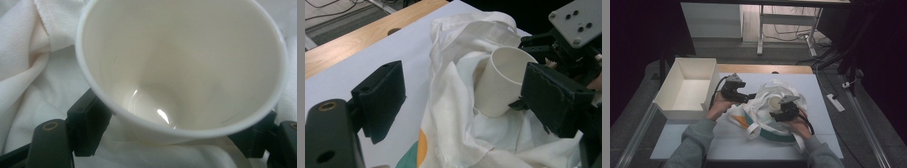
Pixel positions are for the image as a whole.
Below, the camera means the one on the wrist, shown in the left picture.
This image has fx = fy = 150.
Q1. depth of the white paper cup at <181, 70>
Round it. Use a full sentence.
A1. In camera coordinates, the white paper cup at <181, 70> has a depth of 12 cm.

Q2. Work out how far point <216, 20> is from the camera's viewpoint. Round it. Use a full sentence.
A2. The distance between the lens and point <216, 20> is 8 cm.

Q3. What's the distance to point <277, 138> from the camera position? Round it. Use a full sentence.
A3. Looking through the camera, point <277, 138> is about 6 cm away.

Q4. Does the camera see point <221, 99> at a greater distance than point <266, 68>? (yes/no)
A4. yes

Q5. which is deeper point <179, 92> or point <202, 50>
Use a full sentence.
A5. Comparing how far point <179, 92> and point <202, 50> are from the camera, the farther is point <179, 92>.

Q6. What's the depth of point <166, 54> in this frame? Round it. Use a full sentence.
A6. The distance between the lens and point <166, 54> is 11 cm.

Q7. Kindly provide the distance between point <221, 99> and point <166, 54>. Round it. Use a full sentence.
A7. A straight line from point <221, 99> to point <166, 54> would be 5 cm long.

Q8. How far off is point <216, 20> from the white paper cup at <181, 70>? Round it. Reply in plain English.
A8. Straight-line distance, the white paper cup at <181, 70> to point <216, 20>: 4 cm.

